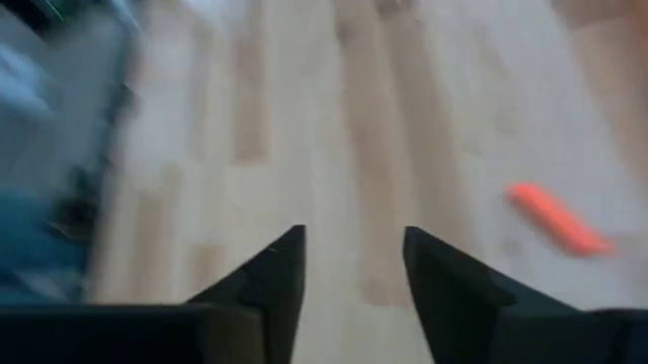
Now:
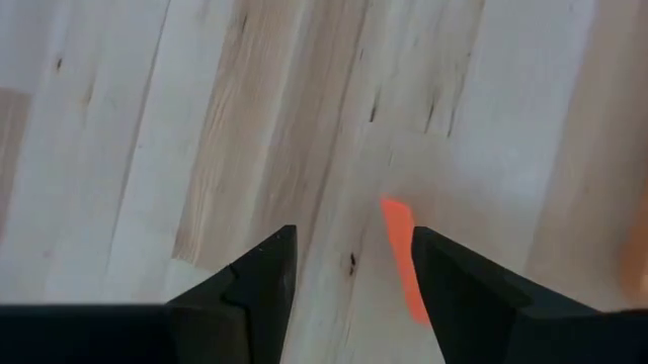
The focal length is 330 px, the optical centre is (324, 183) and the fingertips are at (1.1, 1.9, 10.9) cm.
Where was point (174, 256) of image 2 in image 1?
[364, 300]
